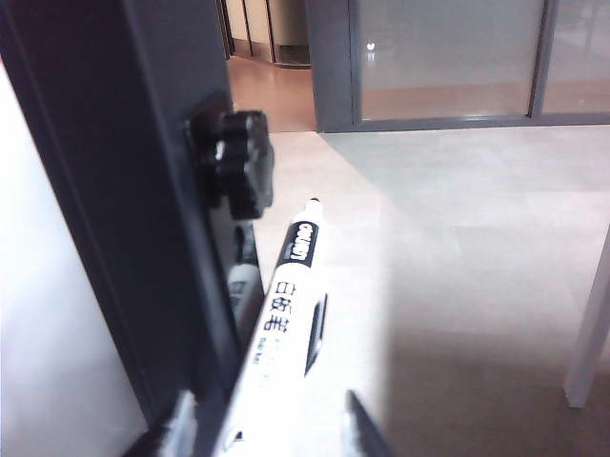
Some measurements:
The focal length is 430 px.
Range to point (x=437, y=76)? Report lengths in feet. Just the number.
8.5
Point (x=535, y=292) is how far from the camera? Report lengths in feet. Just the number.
4.5
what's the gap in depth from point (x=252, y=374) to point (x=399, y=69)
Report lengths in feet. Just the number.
8.2
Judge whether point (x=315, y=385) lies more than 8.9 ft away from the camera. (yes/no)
No.
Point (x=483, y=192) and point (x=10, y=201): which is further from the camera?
point (x=483, y=192)
